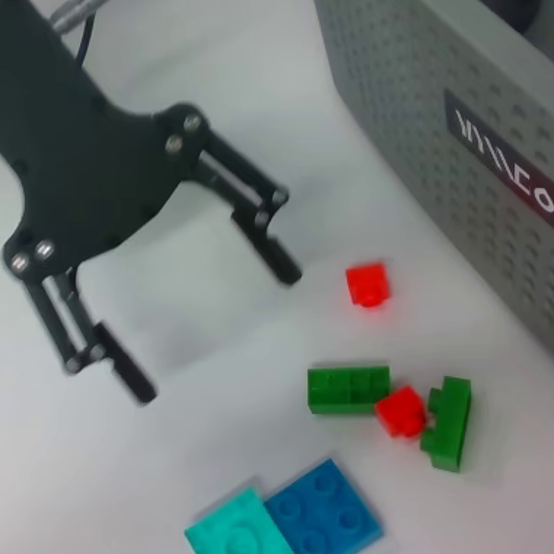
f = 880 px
the small red block width, estimated (cm) = 1.5
distance camera to the small red block (cm) = 36.0
